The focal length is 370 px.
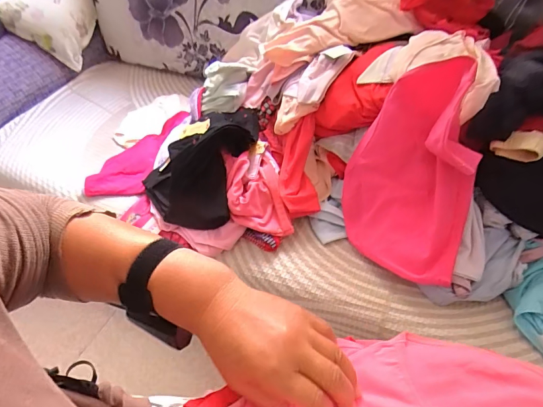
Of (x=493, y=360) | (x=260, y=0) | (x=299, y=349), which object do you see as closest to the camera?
(x=299, y=349)

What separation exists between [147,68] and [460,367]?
1.078 meters

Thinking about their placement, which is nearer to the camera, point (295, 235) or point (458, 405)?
point (458, 405)

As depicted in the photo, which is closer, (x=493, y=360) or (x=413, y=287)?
(x=493, y=360)

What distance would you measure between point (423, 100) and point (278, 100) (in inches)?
10.71

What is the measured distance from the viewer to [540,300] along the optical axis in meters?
0.478

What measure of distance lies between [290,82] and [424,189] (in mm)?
304

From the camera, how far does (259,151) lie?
65.6 centimetres

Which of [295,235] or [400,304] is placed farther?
[295,235]

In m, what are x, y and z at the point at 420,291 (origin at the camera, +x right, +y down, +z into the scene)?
(0.213, 0.126, 0.532)

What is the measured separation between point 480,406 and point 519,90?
1.267 feet

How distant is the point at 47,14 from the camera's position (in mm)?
952

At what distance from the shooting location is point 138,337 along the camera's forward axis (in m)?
0.914

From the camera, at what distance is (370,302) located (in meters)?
0.533

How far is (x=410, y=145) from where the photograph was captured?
0.536m

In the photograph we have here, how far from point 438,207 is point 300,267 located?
0.218 metres

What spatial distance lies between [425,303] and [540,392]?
0.706 feet

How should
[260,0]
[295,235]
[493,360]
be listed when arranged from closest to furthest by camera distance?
[493,360] → [295,235] → [260,0]

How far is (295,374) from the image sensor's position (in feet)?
0.906

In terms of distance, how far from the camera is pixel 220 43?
3.045 ft

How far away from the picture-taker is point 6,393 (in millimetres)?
214

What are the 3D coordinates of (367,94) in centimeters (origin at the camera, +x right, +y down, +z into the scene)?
(15.3, -17.4, 59.7)

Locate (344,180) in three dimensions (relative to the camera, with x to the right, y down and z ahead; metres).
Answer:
(0.120, -0.038, 0.611)
